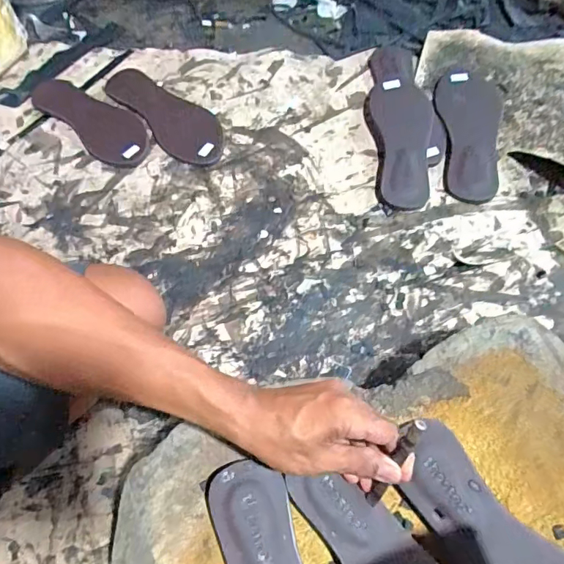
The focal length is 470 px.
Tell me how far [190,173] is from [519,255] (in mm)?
455

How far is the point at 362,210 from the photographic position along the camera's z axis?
2.084ft

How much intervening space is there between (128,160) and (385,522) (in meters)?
0.564

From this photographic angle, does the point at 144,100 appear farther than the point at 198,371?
Yes

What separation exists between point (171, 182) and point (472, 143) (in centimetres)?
43.3

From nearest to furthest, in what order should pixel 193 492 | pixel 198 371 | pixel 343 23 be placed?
pixel 198 371, pixel 193 492, pixel 343 23

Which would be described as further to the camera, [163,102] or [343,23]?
[343,23]

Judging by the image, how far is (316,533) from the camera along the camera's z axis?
409 mm

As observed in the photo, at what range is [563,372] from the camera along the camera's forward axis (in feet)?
1.399

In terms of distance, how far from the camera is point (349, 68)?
746 millimetres

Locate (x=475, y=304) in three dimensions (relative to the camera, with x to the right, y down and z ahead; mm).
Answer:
(234, 27, 564)

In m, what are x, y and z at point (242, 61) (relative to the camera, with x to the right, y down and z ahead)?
(-0.064, -0.361, 0.768)

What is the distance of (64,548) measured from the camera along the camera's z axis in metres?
0.457

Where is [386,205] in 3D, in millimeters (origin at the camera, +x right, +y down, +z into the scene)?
(142, -104, 637)

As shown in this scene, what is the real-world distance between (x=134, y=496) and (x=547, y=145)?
0.663 metres

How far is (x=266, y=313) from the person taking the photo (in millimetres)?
561

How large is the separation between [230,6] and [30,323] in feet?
2.562

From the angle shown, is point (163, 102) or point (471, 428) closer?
point (471, 428)

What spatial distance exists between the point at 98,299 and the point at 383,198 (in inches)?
17.05

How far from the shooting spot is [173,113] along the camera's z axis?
28.76 inches

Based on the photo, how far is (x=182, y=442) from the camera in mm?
422

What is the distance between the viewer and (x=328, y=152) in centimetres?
68.5

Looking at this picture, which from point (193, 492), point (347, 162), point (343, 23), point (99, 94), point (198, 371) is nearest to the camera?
point (198, 371)
